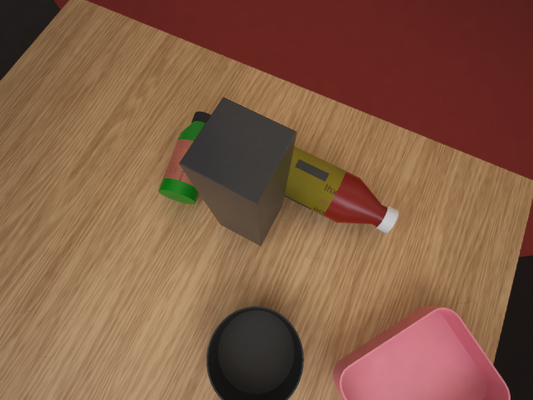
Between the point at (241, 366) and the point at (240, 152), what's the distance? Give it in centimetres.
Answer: 26 cm
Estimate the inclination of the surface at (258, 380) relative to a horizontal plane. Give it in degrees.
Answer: 0 degrees
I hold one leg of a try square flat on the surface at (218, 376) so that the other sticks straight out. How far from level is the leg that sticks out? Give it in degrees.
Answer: 8 degrees
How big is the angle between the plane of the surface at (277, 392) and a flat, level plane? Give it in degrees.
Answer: 81 degrees
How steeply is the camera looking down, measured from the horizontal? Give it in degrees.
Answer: 73 degrees
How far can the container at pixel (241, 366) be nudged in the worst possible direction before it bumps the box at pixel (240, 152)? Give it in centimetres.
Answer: 7 cm
